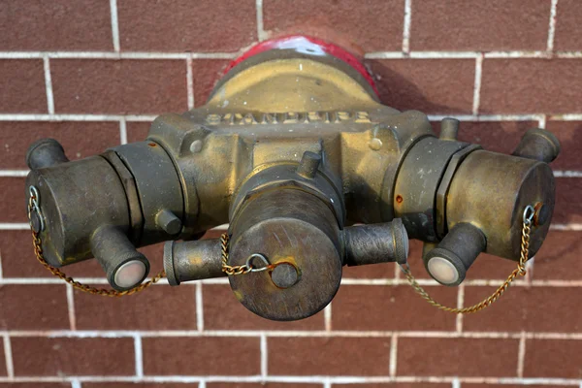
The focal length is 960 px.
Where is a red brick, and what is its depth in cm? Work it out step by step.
Pixel: (118, 85)
Endpoints: (52, 85), (185, 86)
Size in pixels = sqrt((185 - 52)^2 + (86 - 85)^2) = 133 px
Real size ≈ 19.0 cm
Distance = focal length * real size / size in pixels = 960 * 19.0 / 133 = 137.1 cm
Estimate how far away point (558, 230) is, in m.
1.40
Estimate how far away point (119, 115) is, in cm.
137.6
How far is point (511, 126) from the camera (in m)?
1.37
